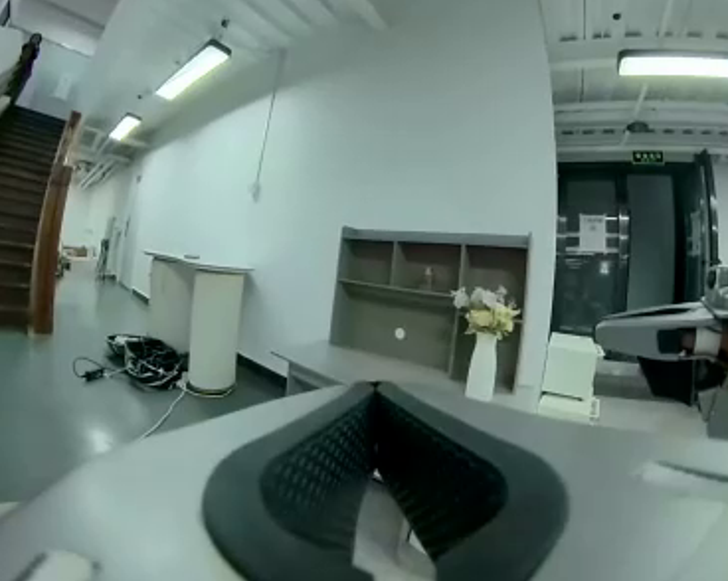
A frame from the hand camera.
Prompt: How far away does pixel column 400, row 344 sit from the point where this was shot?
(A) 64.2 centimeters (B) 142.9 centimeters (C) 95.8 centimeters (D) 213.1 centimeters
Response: B

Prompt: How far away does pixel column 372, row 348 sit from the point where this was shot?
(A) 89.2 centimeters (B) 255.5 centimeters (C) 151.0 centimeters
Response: C

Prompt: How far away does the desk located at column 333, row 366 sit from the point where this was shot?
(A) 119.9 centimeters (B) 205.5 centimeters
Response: A

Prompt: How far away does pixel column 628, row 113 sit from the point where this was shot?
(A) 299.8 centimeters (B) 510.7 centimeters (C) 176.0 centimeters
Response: C

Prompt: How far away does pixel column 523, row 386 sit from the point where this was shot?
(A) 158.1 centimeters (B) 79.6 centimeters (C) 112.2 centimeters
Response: C

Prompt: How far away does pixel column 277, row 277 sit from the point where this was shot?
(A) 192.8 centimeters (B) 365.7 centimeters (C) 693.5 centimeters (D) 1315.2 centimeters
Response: A

